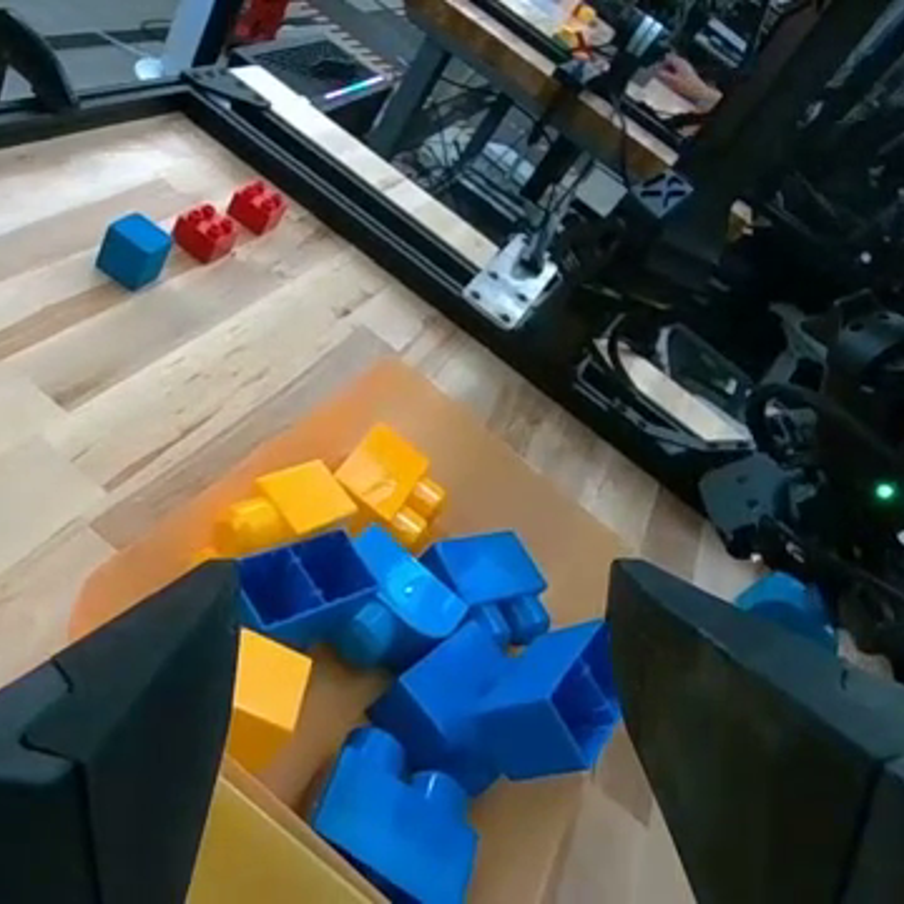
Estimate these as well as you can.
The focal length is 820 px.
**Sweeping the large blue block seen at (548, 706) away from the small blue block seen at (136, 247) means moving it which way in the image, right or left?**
right

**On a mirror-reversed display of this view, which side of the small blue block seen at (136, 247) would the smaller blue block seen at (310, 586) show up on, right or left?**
left

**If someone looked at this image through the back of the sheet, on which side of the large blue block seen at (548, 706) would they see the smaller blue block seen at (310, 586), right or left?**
right

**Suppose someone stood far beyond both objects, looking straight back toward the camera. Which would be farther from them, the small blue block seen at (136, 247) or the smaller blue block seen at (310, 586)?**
the smaller blue block

